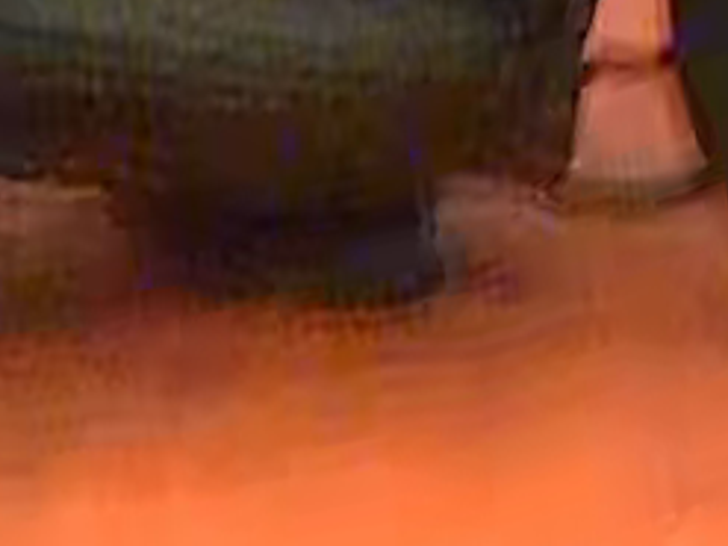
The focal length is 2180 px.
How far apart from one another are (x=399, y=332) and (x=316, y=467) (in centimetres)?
17.1

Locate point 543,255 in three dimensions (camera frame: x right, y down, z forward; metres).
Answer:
(0.139, -0.014, 1.686)

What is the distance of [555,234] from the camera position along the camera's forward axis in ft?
5.489

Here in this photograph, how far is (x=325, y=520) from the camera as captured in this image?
4.622ft

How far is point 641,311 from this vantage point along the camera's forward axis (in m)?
1.781

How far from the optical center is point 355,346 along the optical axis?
62.56 inches

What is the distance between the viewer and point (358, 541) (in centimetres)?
138.2

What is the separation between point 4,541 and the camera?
1.394 m

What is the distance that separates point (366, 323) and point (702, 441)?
0.287m

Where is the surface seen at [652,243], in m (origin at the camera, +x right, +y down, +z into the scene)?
(0.232, -0.023, 1.742)

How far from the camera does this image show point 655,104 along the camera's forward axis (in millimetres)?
1910

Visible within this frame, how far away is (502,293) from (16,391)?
0.380 metres

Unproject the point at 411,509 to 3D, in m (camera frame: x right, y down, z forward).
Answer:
(0.030, 0.148, 1.381)

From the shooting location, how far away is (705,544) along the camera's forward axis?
143.5cm

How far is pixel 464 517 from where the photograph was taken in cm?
137.3
